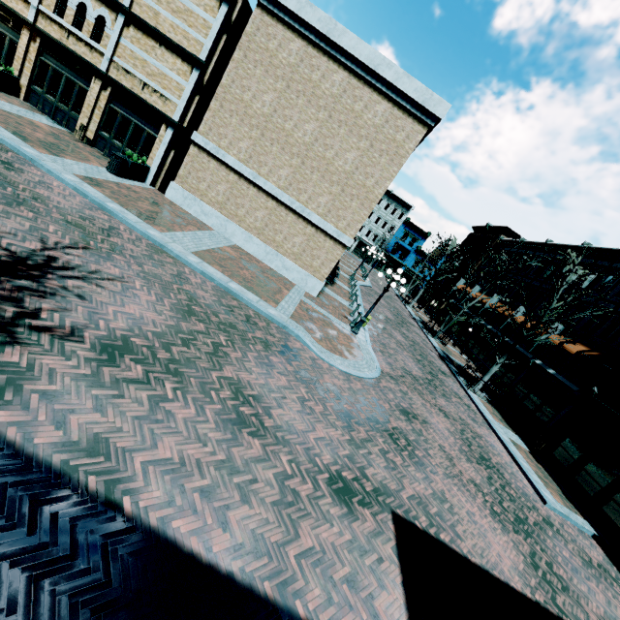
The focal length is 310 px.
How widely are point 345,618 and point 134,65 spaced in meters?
20.7

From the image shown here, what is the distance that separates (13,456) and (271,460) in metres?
3.52

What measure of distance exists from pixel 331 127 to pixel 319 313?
28.3 feet

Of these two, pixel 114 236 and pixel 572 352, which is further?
pixel 572 352

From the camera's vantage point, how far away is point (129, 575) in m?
3.19

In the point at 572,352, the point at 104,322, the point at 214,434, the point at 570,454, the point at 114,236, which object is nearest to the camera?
the point at 214,434

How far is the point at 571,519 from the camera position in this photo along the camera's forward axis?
1110cm

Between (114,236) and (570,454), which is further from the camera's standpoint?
(570,454)

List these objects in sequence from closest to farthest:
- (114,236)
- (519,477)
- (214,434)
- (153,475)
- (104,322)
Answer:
(153,475) → (214,434) → (104,322) → (114,236) → (519,477)

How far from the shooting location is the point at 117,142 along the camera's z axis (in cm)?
1575

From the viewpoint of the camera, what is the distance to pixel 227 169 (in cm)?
1534

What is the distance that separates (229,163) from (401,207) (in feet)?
164

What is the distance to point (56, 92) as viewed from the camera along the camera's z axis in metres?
15.5

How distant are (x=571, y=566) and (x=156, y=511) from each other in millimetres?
11245

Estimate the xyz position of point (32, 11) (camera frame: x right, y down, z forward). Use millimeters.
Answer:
(-12814, -13798, 14312)

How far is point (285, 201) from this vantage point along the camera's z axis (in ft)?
50.3

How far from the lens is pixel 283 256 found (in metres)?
16.0

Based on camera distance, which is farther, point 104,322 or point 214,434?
point 104,322

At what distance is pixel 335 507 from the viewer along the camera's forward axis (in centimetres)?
551

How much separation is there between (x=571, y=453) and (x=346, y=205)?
15319 mm

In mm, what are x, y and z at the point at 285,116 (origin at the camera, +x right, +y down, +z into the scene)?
(-1150, -8996, 14430)

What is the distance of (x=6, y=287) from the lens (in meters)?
5.37

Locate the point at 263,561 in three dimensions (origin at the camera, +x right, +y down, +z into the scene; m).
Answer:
(-0.60, 3.29, 4.05)
